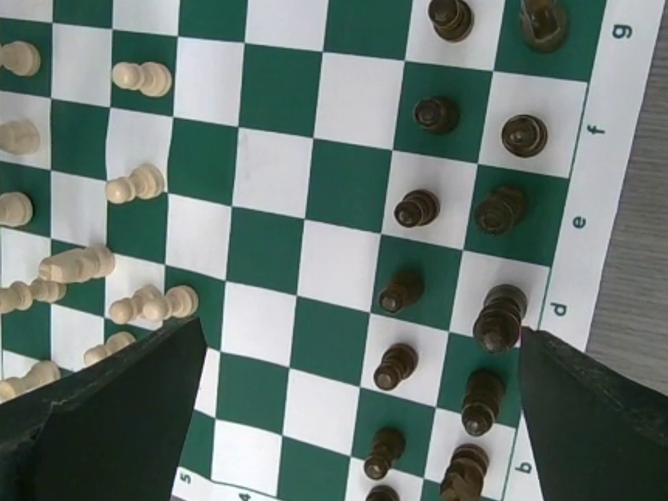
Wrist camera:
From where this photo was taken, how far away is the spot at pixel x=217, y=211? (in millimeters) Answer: 297 mm
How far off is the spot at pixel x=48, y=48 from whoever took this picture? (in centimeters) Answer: 31.7 cm
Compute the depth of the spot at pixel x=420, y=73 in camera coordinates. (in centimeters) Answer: 25.1 cm
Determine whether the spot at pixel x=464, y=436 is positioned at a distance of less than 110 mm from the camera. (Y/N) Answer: N
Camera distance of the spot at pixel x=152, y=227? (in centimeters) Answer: 31.2 cm
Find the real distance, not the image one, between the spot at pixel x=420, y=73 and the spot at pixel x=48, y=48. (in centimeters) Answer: 19.4 cm
